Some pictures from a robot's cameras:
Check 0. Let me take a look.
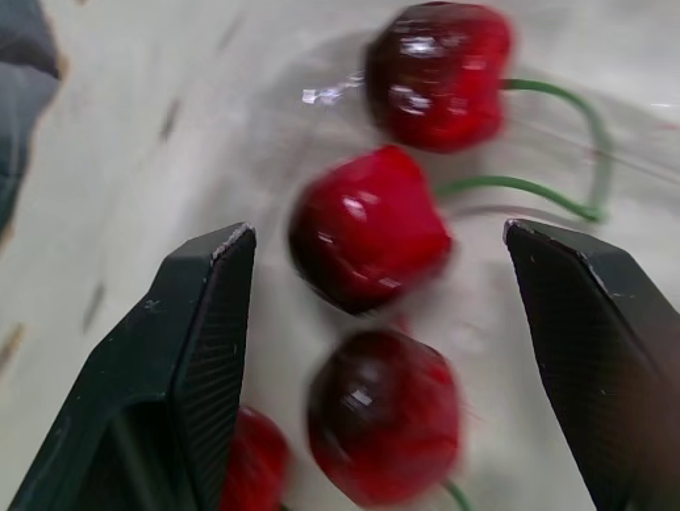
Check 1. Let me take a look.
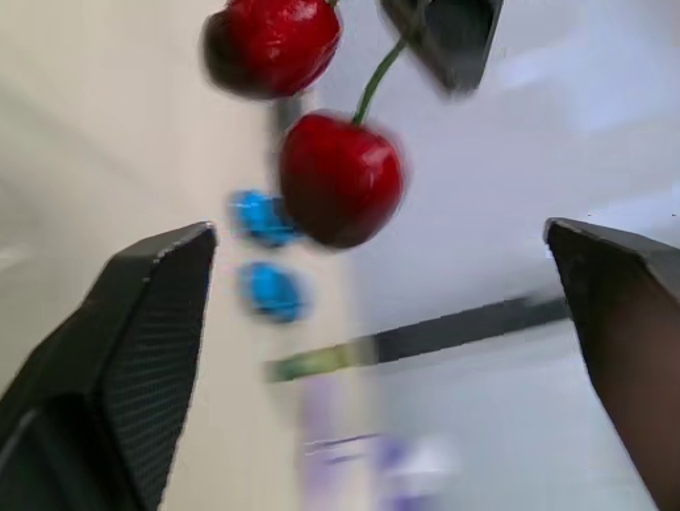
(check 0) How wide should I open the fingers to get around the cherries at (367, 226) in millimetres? 29 mm
